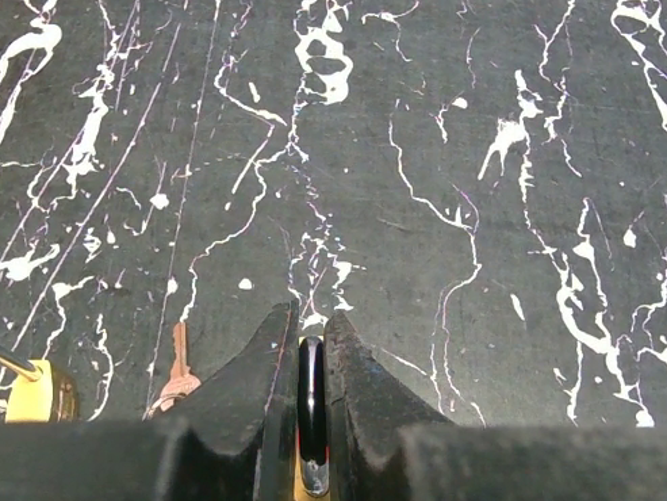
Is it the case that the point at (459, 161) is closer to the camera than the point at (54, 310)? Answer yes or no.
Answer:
no
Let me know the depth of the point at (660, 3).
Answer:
29.9cm
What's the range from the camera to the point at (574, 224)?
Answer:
24.0cm
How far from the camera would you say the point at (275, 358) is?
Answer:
10.4cm
